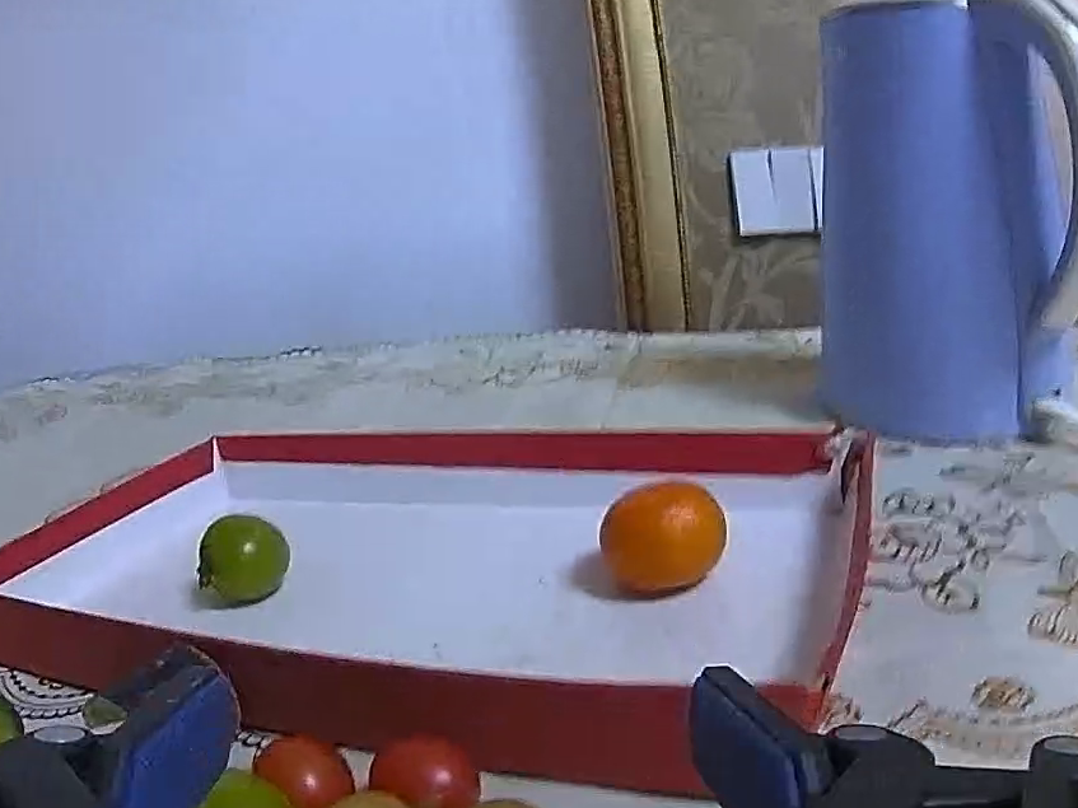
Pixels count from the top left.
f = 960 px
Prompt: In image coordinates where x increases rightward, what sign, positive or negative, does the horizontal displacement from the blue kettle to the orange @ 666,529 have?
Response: negative

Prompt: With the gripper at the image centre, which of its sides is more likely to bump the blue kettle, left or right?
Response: right

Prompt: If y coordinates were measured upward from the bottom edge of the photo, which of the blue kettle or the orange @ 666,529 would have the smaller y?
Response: the orange

